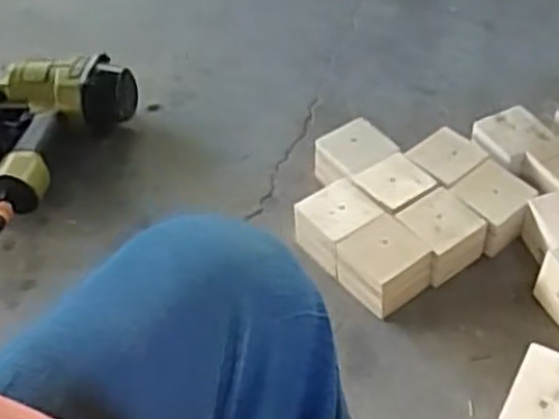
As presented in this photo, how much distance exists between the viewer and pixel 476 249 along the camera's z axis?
41.34 inches

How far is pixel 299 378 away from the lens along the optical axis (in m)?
0.479

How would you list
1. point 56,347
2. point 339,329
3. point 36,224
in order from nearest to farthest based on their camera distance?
1. point 56,347
2. point 339,329
3. point 36,224

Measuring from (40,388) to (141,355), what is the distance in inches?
2.17

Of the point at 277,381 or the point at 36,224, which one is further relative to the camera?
the point at 36,224

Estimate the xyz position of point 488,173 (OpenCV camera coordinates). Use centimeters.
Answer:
(30.1, -5.2, 111.3)

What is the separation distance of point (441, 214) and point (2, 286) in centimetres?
58.7

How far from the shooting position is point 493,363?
95.9 centimetres

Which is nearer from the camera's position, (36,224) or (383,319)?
(383,319)

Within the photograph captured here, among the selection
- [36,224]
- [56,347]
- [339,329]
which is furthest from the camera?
[36,224]

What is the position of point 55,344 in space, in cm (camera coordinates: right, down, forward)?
(-12.1, 7.5, 44.9)

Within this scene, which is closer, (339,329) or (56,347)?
(56,347)

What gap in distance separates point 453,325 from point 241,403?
640mm

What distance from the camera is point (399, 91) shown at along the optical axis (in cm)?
140.3

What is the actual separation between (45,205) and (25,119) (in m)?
0.138

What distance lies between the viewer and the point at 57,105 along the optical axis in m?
1.232

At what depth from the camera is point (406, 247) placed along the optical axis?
3.281 feet

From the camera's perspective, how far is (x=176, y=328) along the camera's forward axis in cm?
44.3

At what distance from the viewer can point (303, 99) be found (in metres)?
1.358

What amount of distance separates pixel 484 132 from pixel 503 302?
11.19 inches

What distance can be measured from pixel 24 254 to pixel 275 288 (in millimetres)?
760

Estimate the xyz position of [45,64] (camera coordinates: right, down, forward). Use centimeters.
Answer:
(-34.4, -21.3, 125.8)

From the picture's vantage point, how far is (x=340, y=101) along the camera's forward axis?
1403mm
